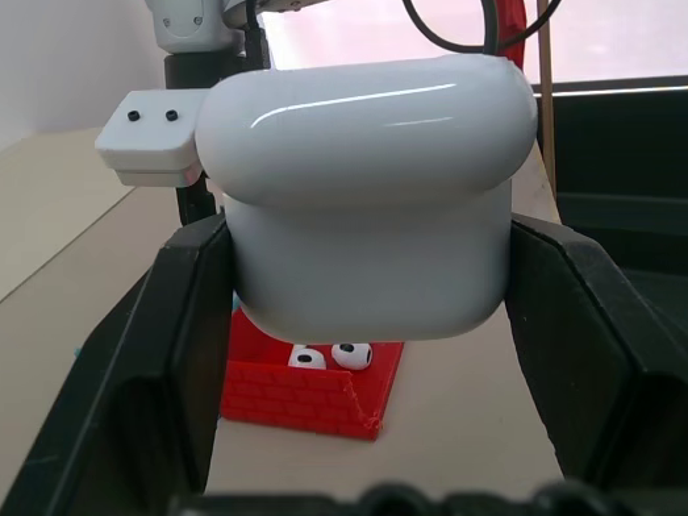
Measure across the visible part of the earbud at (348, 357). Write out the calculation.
True size ≈ 1.7 cm
Opposite edges: (333, 357), (371, 357)
Size in pixels = 371 - 333 = 38 px
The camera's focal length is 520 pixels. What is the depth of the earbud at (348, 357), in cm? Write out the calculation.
Distance from the camera = focal length · true size / size in pixels = 520 · 1.7 / 38 = 23.3 cm
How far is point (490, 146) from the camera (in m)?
0.074
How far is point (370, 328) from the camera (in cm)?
9.2
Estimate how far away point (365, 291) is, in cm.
9.0
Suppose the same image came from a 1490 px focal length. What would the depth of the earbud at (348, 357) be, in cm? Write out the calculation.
Distance from the camera = focal length · true size / size in pixels = 1490 · 1.7 / 38 = 66.7 cm
